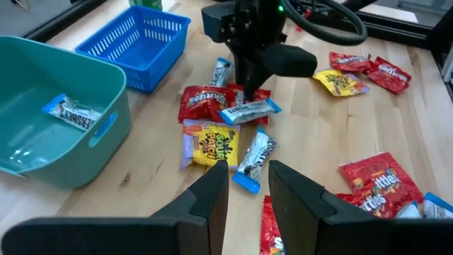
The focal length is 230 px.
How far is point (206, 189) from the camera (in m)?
0.075
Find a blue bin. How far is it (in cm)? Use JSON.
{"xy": [139, 42], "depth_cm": 41.9}
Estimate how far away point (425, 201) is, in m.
0.267
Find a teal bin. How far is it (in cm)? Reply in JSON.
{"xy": [33, 81], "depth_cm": 32.1}
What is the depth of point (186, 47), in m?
0.430
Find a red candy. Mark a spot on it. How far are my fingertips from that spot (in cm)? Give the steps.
Where the fingertips would meet: pixel (249, 169), depth ≈ 11.0 cm
Red candy: pixel (386, 74), depth ≈ 41.4 cm
Forward = object depth - fingertip depth = 41.4 - 11.0 = 30.4 cm
Right of the fingertips ≈ 27.7 cm
Down from the fingertips ≈ -12.1 cm
Straight-line distance = sqrt(forward^2 + right^2 + down^2) = sqrt(30.4^2 + 27.7^2 + (-12.1)^2) = 42.9 cm
